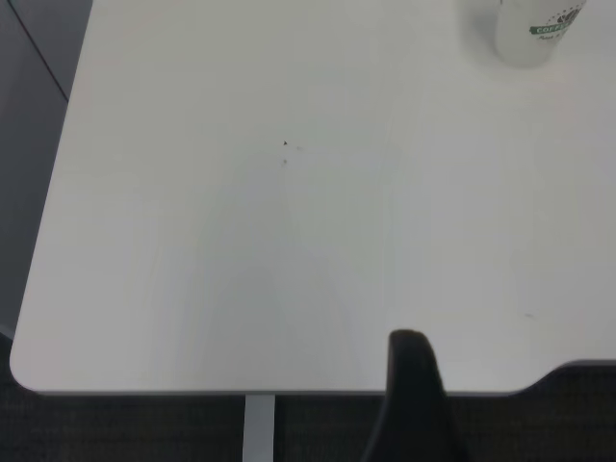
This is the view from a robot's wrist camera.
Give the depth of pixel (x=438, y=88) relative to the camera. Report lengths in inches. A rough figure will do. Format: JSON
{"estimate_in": 23}
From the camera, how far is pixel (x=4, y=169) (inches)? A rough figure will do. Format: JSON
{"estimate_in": 43}
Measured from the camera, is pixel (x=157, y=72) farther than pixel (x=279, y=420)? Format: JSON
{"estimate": false}
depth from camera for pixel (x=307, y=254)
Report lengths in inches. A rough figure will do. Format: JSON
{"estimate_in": 21}
